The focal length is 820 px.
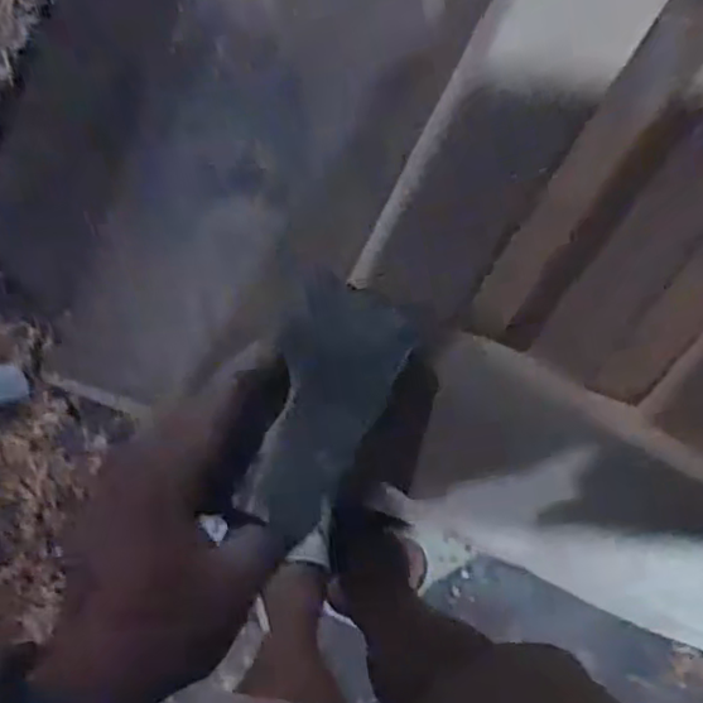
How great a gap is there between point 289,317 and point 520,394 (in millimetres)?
111

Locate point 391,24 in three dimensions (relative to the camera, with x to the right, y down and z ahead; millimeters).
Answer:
(19, -163, 445)

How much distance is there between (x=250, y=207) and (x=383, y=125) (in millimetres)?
82

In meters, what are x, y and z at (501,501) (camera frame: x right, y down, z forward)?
(0.074, 0.075, 0.398)

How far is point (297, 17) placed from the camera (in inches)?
17.18

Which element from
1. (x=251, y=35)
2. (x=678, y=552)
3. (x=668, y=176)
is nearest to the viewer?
(x=668, y=176)

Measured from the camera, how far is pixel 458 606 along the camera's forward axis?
4.319 ft

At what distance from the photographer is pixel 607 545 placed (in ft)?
1.283

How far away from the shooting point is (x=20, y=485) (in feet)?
3.961

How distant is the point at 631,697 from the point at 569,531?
116.9cm

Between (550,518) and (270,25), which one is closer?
(550,518)

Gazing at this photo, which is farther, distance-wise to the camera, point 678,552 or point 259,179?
point 259,179

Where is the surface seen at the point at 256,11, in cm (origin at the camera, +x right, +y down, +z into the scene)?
(-4.8, -16.5, 43.1)

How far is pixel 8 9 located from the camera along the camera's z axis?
1184 millimetres

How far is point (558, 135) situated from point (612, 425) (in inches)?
4.96

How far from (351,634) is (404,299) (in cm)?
69.1

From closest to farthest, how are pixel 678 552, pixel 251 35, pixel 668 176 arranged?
pixel 668 176, pixel 678 552, pixel 251 35

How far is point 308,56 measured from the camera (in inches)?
17.28

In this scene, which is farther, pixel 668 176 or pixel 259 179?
pixel 259 179

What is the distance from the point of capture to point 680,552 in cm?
38.7

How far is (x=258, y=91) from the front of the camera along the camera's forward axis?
434 millimetres

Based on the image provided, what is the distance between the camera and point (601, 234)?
0.359 metres
